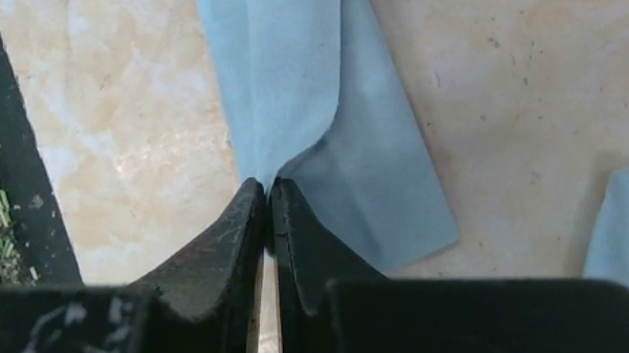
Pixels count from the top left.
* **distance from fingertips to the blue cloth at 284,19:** 5.2cm.
